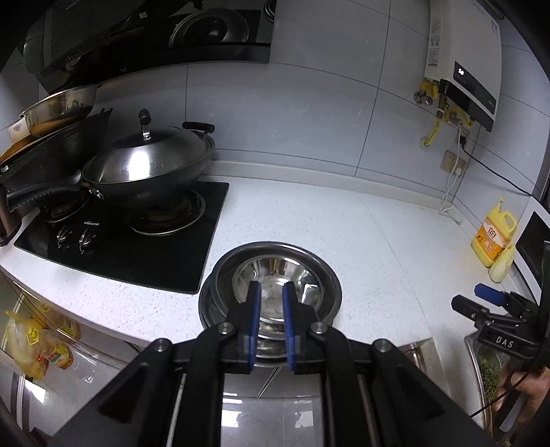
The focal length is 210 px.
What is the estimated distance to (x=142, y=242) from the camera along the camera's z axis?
379mm

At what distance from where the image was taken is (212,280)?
266 millimetres

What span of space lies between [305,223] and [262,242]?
7.54 inches

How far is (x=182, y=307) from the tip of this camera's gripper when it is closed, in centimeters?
23.2

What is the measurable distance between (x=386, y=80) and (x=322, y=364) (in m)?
0.740

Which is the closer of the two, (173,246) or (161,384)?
(161,384)

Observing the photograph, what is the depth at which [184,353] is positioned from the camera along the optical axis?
0.068 meters

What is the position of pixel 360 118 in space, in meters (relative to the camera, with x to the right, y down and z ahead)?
(0.277, -0.357, 0.557)

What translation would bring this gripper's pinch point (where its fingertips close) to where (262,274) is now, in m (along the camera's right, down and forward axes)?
(-0.016, 0.033, 0.197)

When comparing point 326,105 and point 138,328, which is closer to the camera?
point 138,328

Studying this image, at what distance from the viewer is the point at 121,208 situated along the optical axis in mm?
457

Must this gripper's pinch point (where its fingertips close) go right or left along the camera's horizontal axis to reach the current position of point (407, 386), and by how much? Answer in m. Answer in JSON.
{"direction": "right", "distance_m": 0.046}

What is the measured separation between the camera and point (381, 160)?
0.645m

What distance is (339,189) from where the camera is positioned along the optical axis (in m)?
0.701

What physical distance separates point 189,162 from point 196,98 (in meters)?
0.318

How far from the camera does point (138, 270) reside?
326 millimetres

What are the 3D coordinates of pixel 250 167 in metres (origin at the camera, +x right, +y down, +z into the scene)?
(-0.073, -0.202, 0.653)

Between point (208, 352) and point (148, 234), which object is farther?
point (148, 234)

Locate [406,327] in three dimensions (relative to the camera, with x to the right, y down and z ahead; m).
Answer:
(0.242, 0.176, 0.299)

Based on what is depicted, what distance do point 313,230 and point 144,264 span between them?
1.231ft

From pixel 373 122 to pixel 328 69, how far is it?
221 millimetres

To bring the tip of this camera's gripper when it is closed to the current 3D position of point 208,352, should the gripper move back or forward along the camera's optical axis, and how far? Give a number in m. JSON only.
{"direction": "back", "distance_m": 0.068}

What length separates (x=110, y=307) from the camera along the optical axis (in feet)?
0.843

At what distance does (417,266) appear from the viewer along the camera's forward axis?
43.4 centimetres

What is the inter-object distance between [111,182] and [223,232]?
0.834 ft

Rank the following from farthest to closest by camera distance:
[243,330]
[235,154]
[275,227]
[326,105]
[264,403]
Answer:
1. [264,403]
2. [235,154]
3. [326,105]
4. [275,227]
5. [243,330]

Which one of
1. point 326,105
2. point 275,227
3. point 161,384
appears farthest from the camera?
point 326,105
